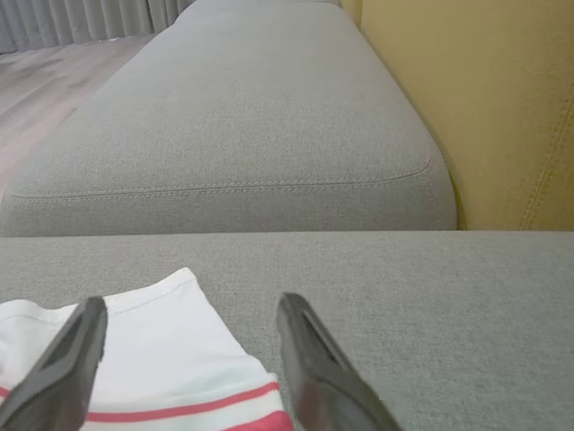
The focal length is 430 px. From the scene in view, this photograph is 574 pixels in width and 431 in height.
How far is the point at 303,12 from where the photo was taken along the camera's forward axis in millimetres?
1176

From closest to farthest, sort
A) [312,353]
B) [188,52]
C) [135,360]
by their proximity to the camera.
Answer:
1. [312,353]
2. [135,360]
3. [188,52]

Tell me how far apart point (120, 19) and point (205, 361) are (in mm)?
3788

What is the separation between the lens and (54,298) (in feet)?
0.82

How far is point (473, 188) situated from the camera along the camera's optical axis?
20.14 inches

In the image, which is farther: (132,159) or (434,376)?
(132,159)

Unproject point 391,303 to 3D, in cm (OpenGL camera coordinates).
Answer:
(5.6, -4.9, -24.6)

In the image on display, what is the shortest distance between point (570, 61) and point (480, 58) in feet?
0.41

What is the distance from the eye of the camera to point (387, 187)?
1.586 ft

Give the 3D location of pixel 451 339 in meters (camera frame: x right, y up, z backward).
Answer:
(0.079, -0.061, -0.224)

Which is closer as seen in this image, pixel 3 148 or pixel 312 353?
pixel 312 353

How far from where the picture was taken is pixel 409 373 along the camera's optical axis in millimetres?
202

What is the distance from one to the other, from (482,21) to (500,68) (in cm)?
7.3

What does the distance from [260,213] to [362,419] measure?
40.5cm

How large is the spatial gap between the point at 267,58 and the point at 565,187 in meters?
0.50

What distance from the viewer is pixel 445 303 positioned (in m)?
0.25

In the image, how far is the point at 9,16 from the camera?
330.0cm

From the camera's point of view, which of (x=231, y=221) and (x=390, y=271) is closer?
(x=390, y=271)

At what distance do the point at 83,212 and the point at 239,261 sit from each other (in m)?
0.28

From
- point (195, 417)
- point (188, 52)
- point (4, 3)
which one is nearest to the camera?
point (195, 417)

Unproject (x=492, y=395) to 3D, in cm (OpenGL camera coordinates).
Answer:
(8.6, -7.6, -19.4)

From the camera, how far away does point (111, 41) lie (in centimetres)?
336.8

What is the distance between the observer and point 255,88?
0.64 meters
